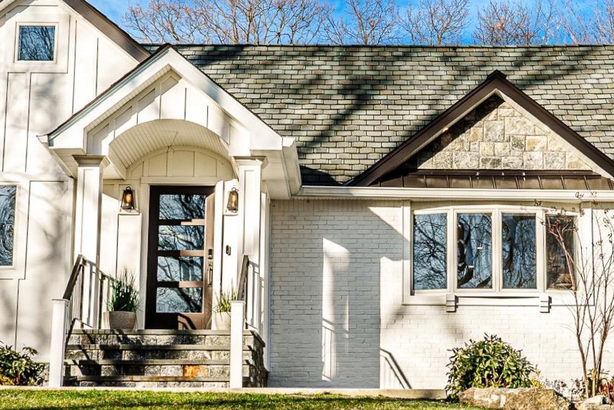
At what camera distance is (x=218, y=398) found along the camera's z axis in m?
10.6

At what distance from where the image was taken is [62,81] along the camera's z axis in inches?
590

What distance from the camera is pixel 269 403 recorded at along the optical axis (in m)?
10.2

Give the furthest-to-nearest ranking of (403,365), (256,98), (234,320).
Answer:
(256,98), (403,365), (234,320)

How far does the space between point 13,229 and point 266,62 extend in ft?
18.4

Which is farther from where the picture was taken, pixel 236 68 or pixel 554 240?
pixel 236 68

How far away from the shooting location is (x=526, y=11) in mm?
34243

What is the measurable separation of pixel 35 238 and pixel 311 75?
5.63m

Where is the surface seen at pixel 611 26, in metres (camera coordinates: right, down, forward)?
(9.83, -5.77, 32.82)

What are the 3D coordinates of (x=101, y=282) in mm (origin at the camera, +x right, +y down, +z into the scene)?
(-2694, 1026, 13706)

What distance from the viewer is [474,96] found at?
1495cm

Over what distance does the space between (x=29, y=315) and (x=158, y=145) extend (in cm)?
291

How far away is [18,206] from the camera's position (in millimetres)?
14619

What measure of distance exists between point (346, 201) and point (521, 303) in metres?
2.89

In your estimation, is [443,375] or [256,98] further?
[256,98]

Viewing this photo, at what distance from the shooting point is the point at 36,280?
47.2 ft

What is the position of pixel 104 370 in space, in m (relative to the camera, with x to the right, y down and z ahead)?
(-2.48, 2.03, 12.71)

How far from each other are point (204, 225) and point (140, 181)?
1071 millimetres

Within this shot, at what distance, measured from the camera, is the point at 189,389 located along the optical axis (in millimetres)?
11843

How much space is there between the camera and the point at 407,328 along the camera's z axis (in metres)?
14.3

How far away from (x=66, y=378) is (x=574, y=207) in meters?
7.33

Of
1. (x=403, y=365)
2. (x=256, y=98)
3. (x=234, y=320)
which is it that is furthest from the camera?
(x=256, y=98)
